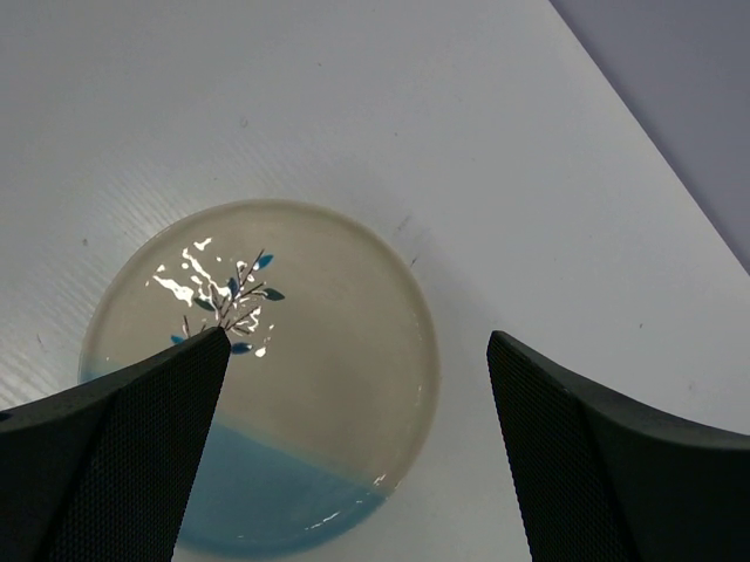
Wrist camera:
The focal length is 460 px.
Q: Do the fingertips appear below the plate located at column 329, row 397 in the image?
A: No.
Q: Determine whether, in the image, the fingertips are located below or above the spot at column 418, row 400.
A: In the image, the fingertips are above the spot at column 418, row 400.
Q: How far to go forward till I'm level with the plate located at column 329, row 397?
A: It's 1.8 inches.
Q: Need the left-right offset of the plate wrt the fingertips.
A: 0.9 inches to the left or so.
